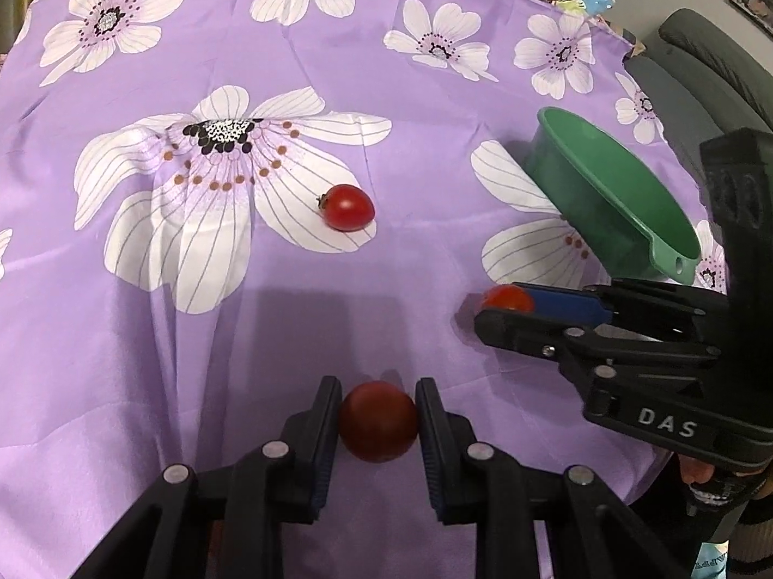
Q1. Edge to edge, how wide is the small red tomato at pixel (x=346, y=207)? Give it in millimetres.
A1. My estimate is 29 millimetres.

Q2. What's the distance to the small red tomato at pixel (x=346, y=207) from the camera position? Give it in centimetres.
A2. Looks like 18.3 centimetres.

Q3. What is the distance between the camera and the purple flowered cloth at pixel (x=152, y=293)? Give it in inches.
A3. Close to 5.0 inches.

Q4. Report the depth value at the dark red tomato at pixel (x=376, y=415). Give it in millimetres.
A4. Somewhere near 102 millimetres.

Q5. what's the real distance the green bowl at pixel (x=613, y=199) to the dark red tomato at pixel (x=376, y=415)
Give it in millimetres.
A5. ~204 millimetres

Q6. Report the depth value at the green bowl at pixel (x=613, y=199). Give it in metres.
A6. It's roughly 0.178 metres from the lens.

